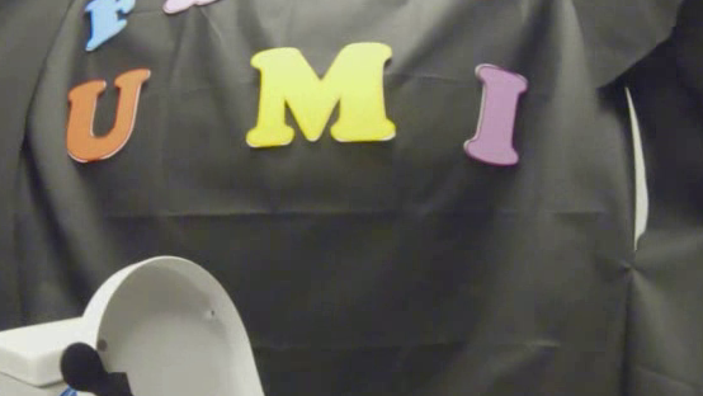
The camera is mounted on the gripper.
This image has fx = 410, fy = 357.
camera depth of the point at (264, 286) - 1052 mm
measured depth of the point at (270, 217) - 1061 mm
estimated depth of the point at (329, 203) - 1049 mm
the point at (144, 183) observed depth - 1084 mm
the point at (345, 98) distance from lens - 1058 mm
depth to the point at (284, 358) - 1050 mm
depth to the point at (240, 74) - 1090 mm
